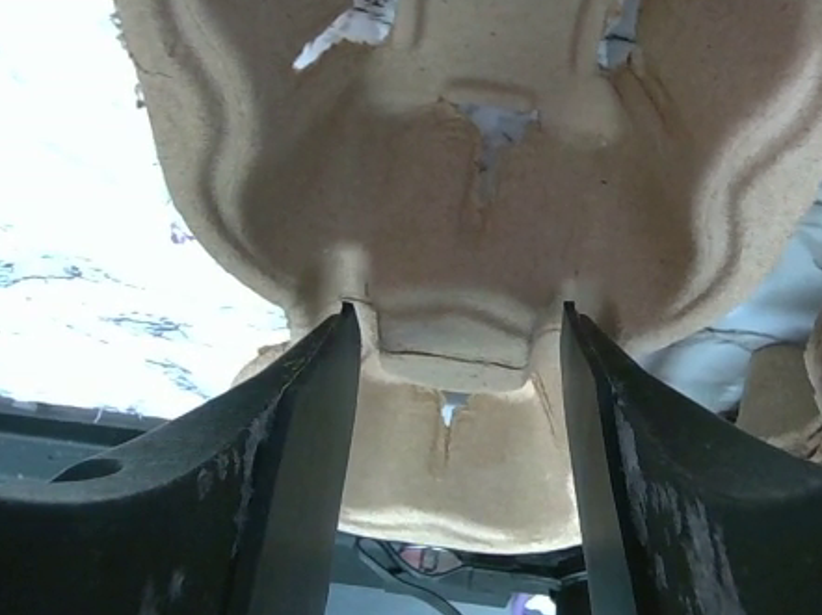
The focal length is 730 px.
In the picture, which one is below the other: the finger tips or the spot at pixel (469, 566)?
The spot at pixel (469, 566).
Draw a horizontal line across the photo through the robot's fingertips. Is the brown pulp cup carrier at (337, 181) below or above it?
Above.
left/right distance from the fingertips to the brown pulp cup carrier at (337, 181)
Left by 0.024 metres.
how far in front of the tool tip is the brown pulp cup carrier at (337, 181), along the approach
Approximately 0.022 metres.
